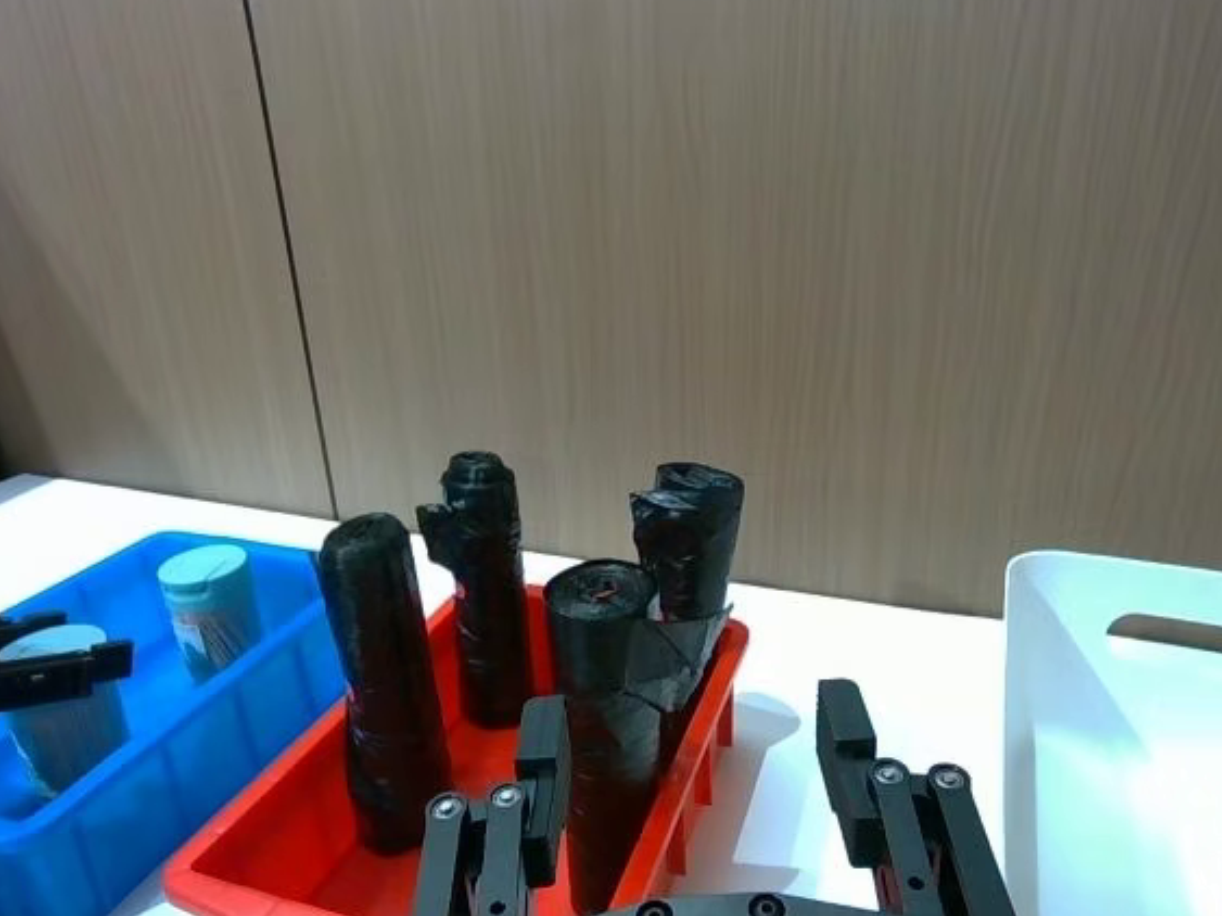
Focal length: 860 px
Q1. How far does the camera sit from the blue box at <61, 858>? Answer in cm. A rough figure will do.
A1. 35 centimetres

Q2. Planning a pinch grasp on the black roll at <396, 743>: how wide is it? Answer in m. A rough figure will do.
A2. 0.04 metres

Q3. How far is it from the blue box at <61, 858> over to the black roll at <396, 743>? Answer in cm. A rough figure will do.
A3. 14 centimetres

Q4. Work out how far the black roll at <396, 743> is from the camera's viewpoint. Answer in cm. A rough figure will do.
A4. 39 centimetres

